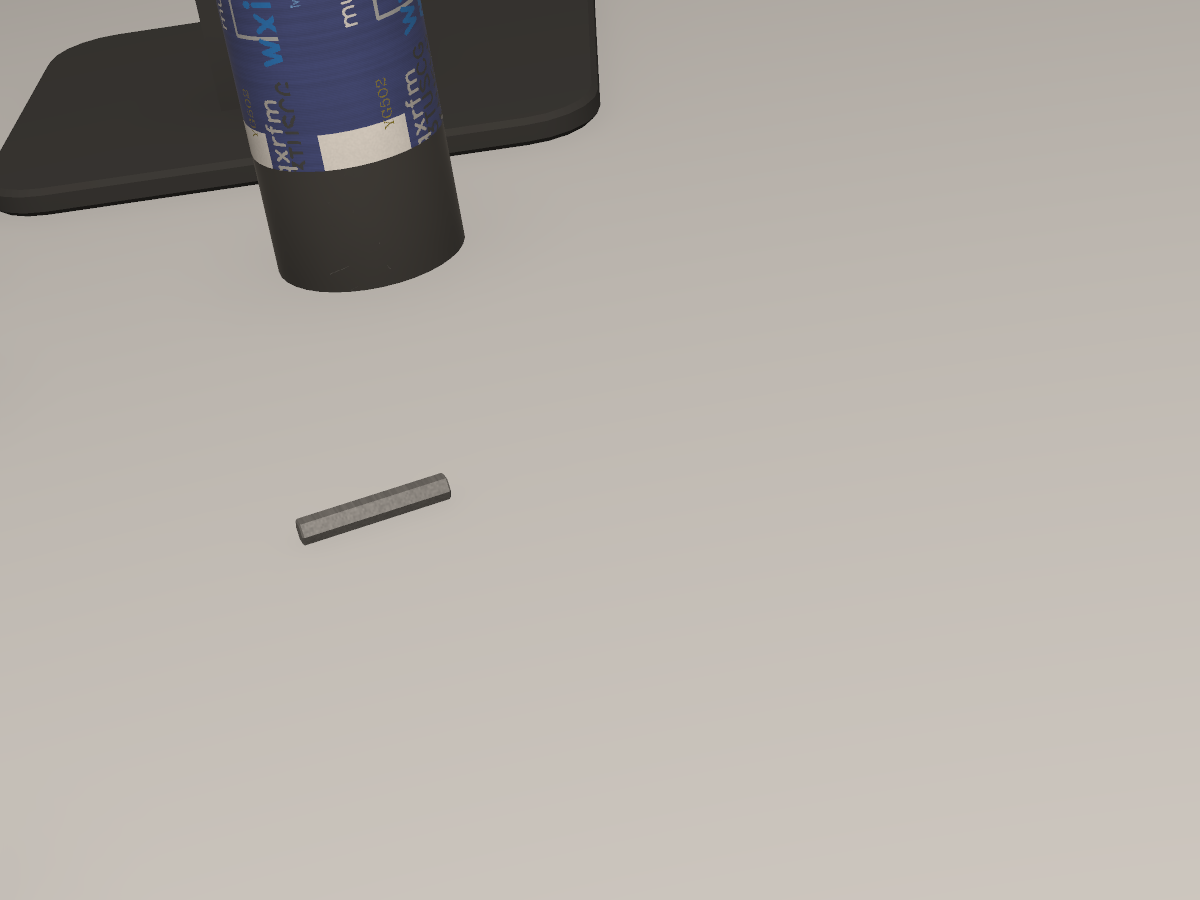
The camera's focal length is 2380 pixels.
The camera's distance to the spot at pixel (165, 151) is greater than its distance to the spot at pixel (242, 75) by 127 mm.
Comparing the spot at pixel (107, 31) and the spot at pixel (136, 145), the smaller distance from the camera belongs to the spot at pixel (136, 145).
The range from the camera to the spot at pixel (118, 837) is 499 mm.
